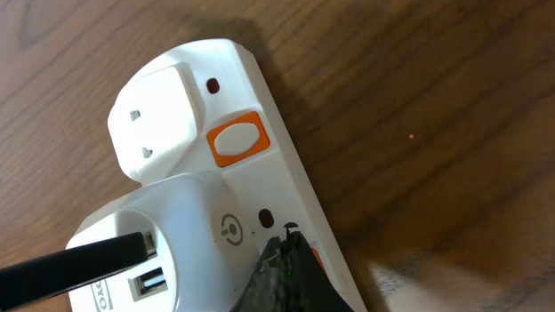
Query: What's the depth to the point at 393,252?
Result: 0.106 meters
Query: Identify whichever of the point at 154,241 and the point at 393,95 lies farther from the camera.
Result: the point at 393,95
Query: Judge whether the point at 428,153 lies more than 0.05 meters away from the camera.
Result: yes
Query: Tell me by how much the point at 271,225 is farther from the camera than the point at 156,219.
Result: 0.023 meters
